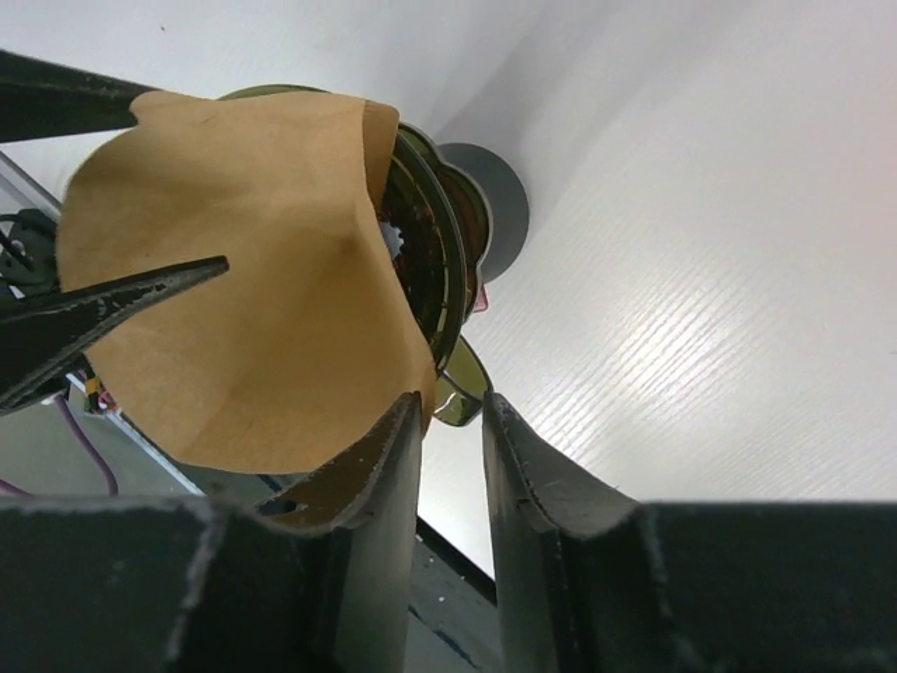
Question: Please estimate the fingertips' distance from the brown paper coffee filter at (266, 368). (in inches)
Answer: Something like 2.8 inches.

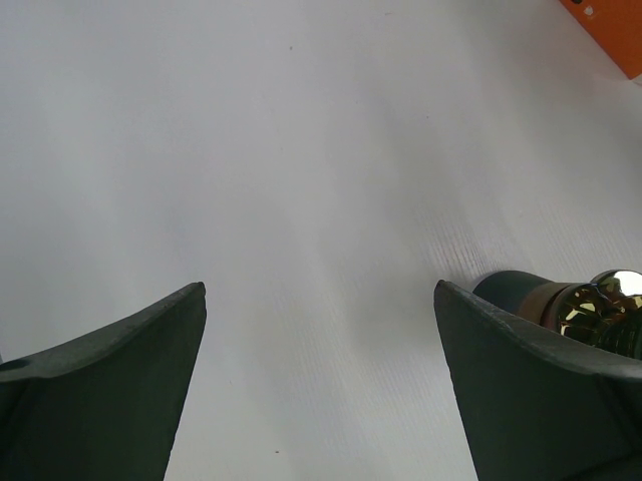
Question: Please estimate the fingertips' distance from the orange package at (614, 20). (in inches)
Answer: Something like 16.7 inches.

